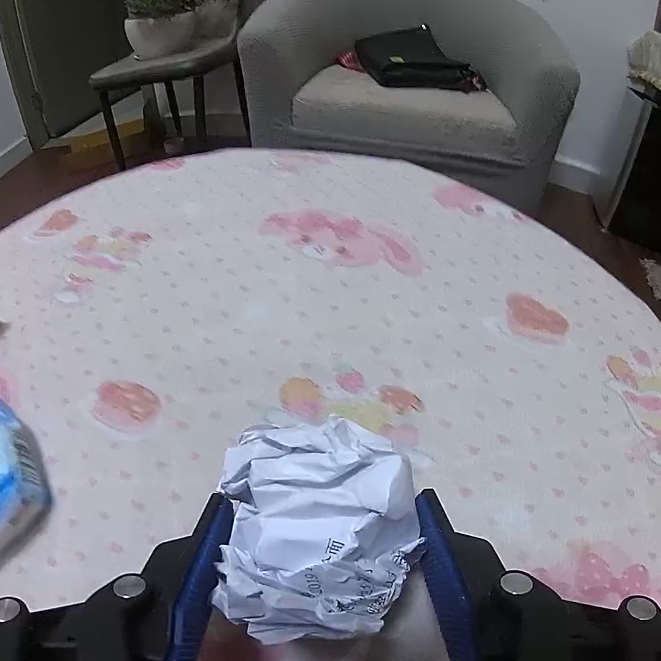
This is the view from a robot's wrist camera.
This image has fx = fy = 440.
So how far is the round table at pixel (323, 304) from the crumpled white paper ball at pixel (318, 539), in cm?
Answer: 11.4cm
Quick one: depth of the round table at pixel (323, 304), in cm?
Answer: 18.3cm
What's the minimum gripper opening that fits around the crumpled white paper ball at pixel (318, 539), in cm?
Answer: 4.6cm
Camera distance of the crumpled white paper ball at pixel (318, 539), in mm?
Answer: 90mm
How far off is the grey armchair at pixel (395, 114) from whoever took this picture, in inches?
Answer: 30.3in
